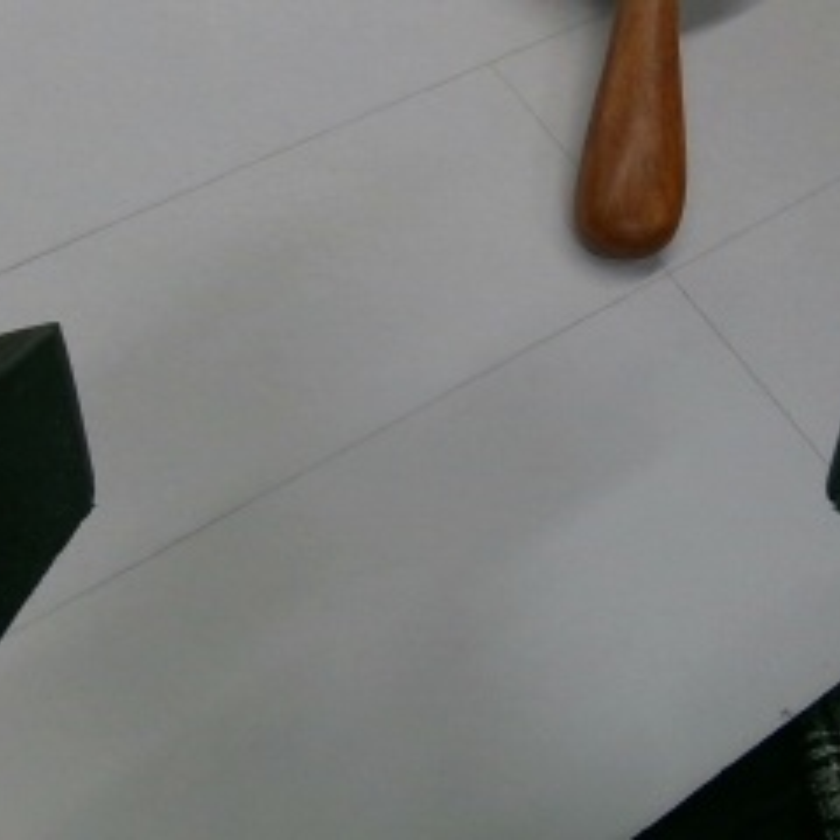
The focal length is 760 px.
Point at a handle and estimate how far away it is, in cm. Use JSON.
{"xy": [631, 187], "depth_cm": 20.8}
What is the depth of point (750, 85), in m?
0.25
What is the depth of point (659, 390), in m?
0.20
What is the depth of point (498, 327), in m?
0.21
